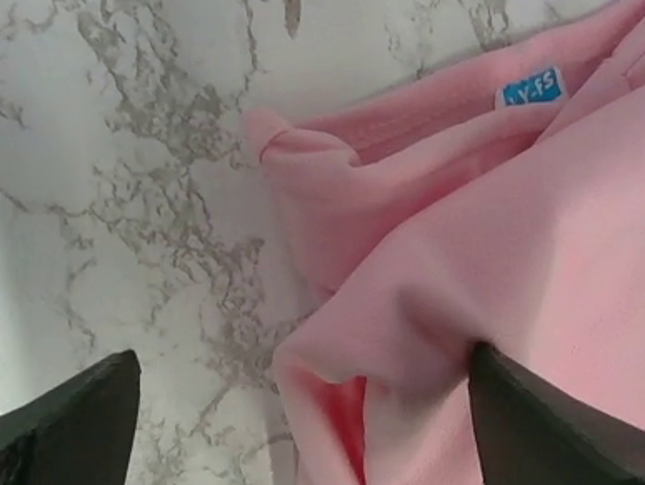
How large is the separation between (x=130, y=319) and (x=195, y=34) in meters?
0.08

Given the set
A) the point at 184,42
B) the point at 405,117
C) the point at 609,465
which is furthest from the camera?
the point at 405,117

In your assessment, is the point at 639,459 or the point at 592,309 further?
the point at 592,309

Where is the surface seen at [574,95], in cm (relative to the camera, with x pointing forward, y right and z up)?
(19.9, 7.5, 4.3)

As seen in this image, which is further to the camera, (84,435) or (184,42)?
(184,42)

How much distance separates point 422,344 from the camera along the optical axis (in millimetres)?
151

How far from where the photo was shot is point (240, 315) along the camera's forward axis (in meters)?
0.19

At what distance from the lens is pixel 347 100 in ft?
0.61

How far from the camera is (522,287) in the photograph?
5.95 inches

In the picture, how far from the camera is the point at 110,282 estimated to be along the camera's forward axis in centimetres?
17.5

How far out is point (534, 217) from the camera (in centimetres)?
15.5

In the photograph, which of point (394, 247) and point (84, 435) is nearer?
point (84, 435)

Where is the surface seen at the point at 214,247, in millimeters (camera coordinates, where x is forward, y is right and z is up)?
(182, -30, -2)

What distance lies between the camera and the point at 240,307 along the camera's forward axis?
0.618 ft

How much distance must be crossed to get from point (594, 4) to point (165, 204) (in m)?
0.14

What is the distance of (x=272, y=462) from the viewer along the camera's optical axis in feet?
0.66

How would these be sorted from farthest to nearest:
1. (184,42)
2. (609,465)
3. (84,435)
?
(184,42) → (84,435) → (609,465)

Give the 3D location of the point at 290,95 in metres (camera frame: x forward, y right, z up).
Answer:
(0.182, -0.009, 0.040)

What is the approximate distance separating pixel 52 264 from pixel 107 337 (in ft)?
0.08

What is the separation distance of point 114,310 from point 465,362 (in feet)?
0.31

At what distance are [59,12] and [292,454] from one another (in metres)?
0.14

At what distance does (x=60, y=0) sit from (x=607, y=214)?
5.62 inches

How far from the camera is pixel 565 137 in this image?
0.560ft
